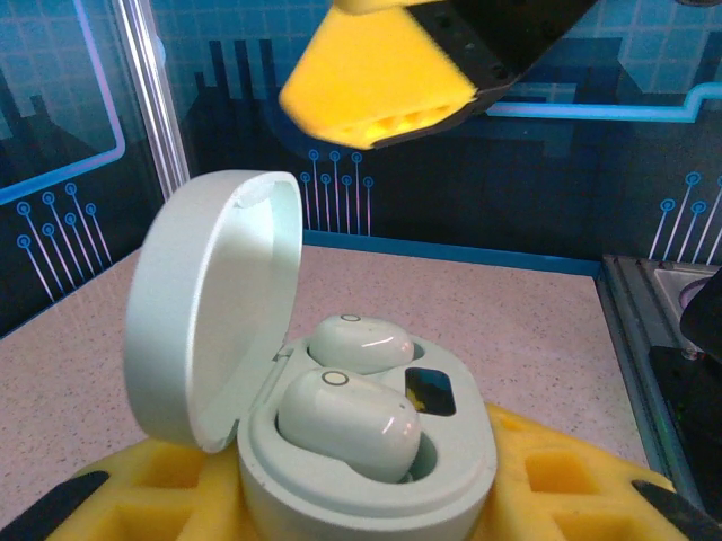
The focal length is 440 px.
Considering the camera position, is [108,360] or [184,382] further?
[108,360]

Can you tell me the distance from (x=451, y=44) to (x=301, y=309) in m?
0.450

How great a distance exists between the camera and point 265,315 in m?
0.092

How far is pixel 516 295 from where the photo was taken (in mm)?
570

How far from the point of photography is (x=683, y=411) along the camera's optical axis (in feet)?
1.257

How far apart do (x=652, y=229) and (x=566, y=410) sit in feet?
1.156

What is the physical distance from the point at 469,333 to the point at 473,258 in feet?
0.688

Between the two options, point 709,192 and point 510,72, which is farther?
point 709,192

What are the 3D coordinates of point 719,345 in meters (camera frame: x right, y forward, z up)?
(0.266, 0.322, -0.056)

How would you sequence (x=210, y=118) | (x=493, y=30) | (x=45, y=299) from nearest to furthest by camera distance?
(x=493, y=30), (x=45, y=299), (x=210, y=118)

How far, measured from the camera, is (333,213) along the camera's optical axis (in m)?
0.753

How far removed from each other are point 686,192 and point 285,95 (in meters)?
0.642

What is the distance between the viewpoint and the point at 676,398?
0.400 m

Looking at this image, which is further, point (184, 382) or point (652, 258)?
point (652, 258)

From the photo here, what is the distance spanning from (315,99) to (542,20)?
0.244ft

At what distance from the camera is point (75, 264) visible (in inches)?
25.36

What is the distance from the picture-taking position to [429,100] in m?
0.136

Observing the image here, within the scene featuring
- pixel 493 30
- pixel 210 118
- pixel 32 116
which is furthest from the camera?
pixel 210 118

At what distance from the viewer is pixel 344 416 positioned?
5.8cm

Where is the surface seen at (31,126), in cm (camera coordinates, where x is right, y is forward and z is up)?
(-42.5, 55.9, 18.4)

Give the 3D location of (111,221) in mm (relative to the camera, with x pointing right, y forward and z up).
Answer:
(-399, 695, 77)

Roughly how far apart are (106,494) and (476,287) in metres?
0.568

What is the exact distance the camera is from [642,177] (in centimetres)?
58.3
